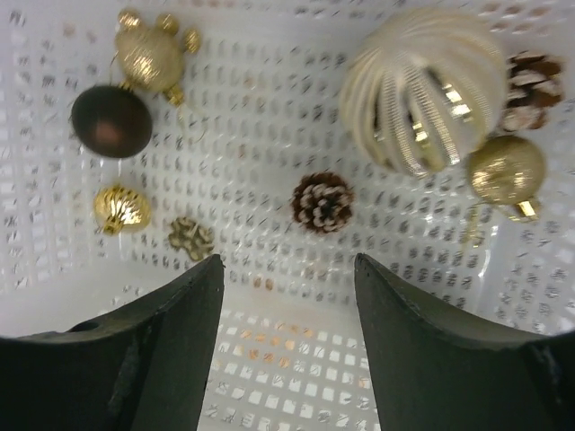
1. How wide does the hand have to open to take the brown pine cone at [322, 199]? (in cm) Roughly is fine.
4 cm
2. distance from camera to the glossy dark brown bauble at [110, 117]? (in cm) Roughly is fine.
21 cm
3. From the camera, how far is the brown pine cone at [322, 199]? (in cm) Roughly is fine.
22 cm
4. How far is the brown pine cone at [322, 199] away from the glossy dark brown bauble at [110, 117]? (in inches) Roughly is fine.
5 in
